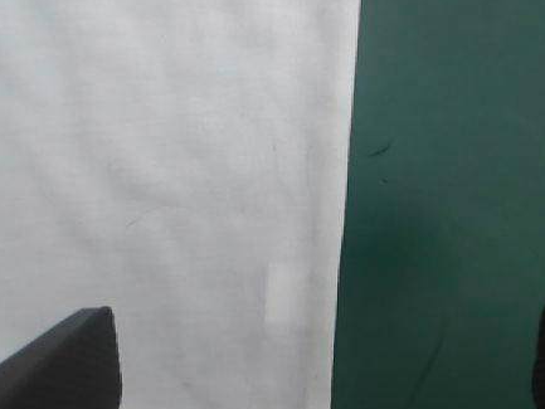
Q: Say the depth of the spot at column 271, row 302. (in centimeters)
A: 21 centimeters
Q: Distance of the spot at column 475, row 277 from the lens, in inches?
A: 8 inches
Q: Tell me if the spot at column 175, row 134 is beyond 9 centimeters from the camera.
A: yes
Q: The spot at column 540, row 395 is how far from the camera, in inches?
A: 5 inches
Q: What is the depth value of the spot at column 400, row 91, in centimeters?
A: 20 centimeters
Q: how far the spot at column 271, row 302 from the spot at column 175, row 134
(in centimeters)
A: 6 centimeters
